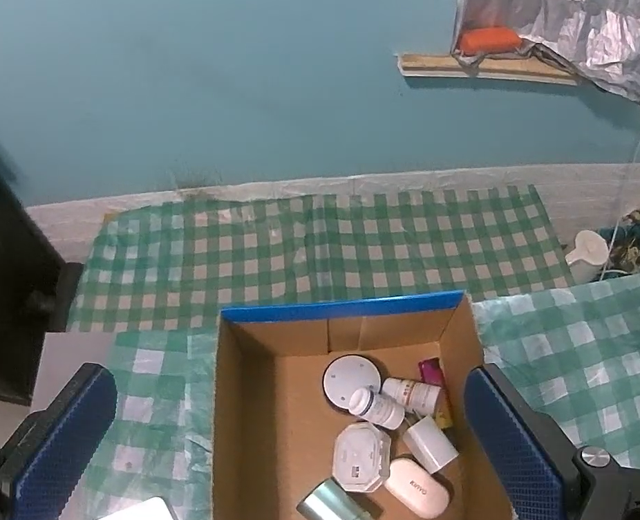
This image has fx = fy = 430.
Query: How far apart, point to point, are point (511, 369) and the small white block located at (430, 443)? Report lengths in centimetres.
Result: Just about 14.9 centimetres.
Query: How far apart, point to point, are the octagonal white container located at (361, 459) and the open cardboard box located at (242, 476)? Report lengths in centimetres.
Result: Just about 12.0 centimetres.
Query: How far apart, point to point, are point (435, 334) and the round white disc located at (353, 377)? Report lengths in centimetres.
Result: Just about 10.0 centimetres.
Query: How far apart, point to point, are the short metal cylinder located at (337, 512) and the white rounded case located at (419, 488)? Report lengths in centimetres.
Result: Just about 7.9 centimetres.
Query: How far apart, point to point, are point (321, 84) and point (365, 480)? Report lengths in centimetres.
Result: Just about 69.6 centimetres.
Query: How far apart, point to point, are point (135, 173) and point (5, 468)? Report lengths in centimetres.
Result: Just about 98.7 centimetres.
